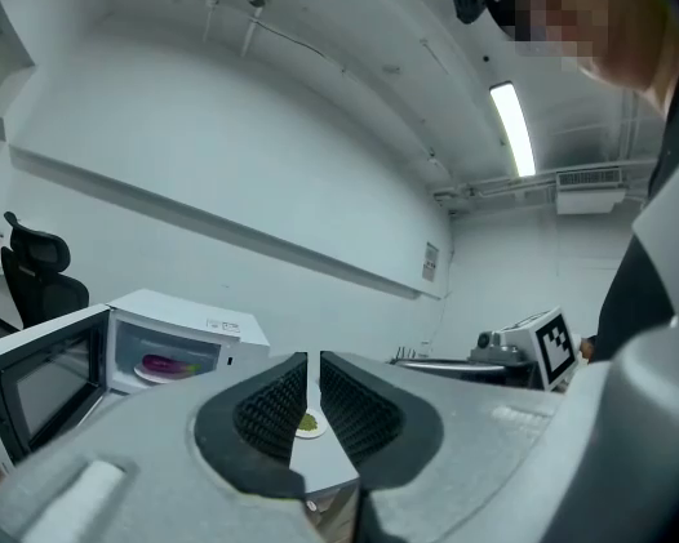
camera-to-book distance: not in frame
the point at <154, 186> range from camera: 0.92m
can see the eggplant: YES
